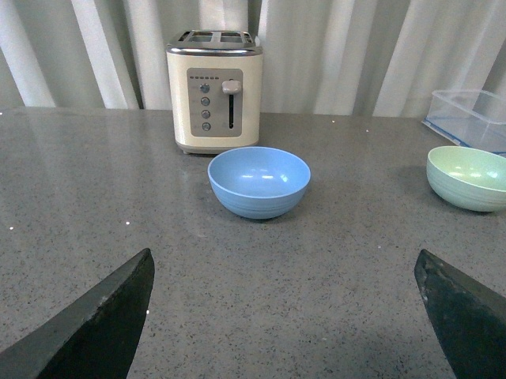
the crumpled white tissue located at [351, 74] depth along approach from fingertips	no crumpled white tissue in view
